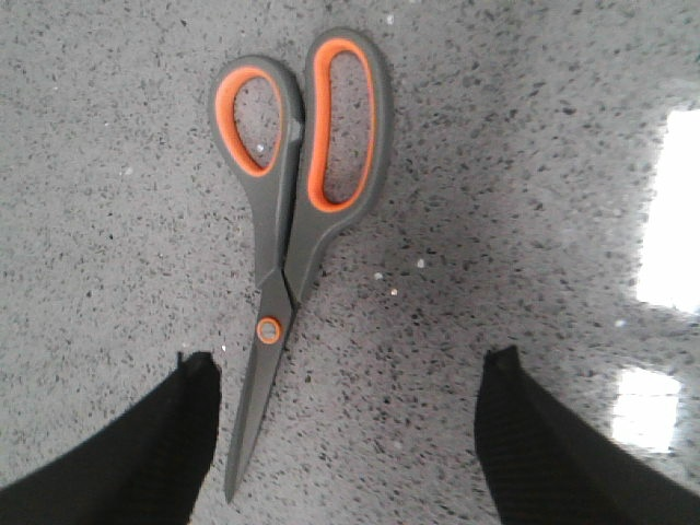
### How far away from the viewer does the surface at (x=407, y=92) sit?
Somewhere near 0.205 metres.

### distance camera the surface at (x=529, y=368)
0.195 metres, roughly.

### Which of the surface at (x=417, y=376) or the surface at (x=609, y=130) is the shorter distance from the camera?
The surface at (x=609, y=130), it seems.

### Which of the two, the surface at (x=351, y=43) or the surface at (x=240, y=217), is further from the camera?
The surface at (x=240, y=217) is further.

